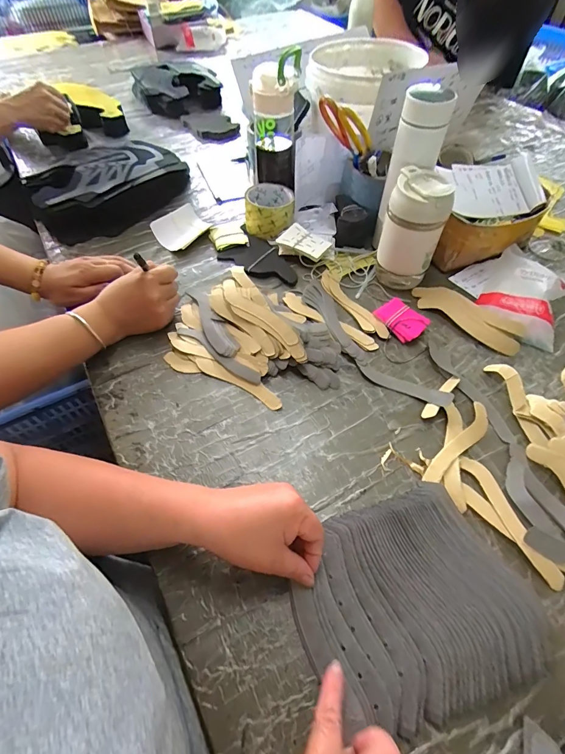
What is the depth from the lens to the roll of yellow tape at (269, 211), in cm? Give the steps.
Edges: (269, 183), (269, 240)
Actual size parallel to the image plane ≈ 10.4 cm
Apparent size = 240 - 183 = 57 px
Focal length ≈ 370 px
Depth = focal length × actual size / apparent size = 370 × 10.4 / 57 = 67.5 cm
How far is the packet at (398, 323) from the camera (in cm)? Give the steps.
Edges: (385, 302), (420, 336)
Actual size parallel to the image plane ≈ 7.1 cm
Apparent size = √((420 - 385)² + (336 - 302)²) = 49 px
Depth = focal length × actual size / apparent size = 370 × 7.1 / 49 = 53.6 cm
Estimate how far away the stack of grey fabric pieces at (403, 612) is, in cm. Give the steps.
Edges: (345, 514), (445, 724)
Actual size parallel to the image plane ≈ 20.8 cm
Apparent size = √((445 - 345)² + (724 - 514)²) = 233 px
Depth = focal length × actual size / apparent size = 370 × 20.8 / 233 = 33.0 cm
